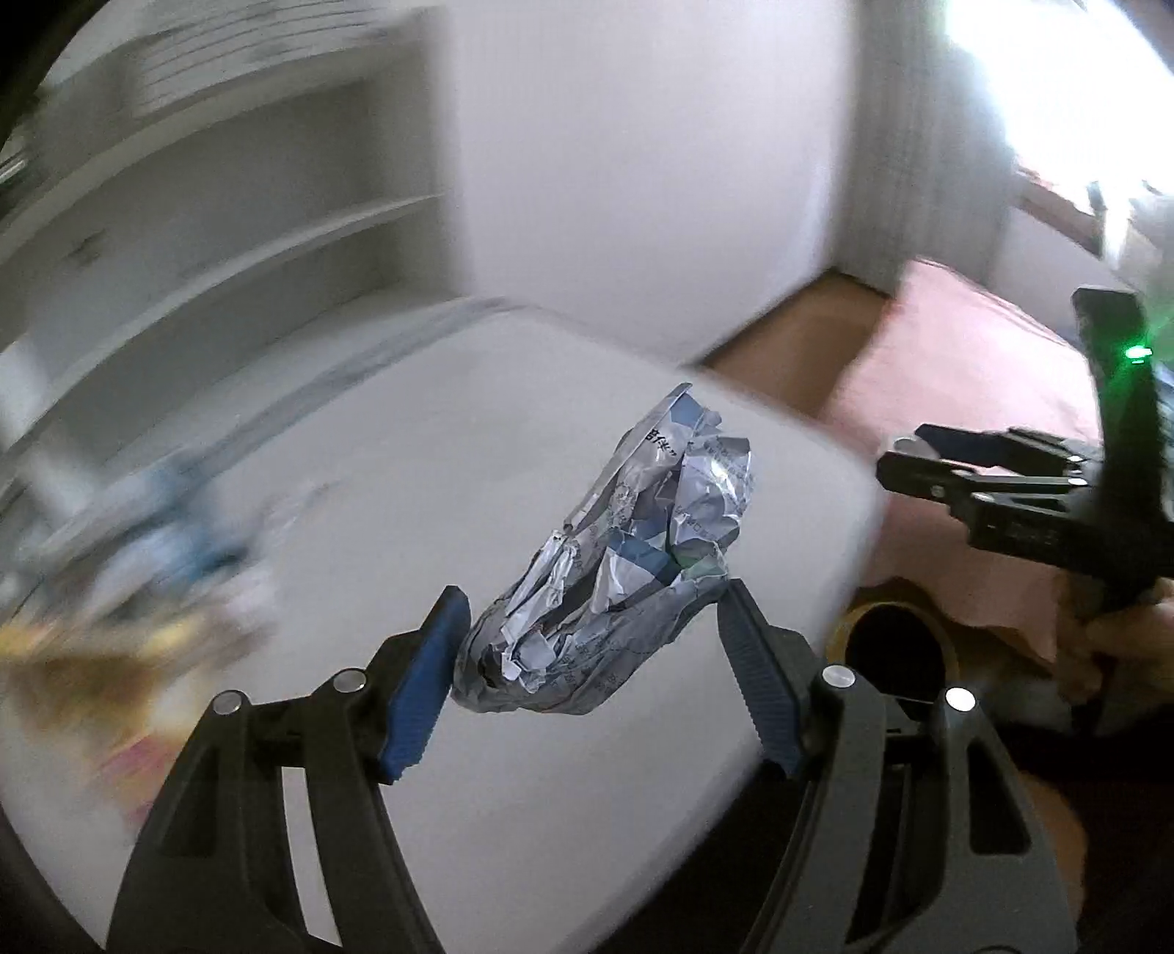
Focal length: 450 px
<question>Which border of the frame, right or left, lies nearest the pink cover seen at (952,356)?</question>
<answer>Right</answer>
<question>Gust hitting the pink cover seen at (952,356) on its centre-facing side: would it move right or left in the photo?</question>
<answer>Right</answer>
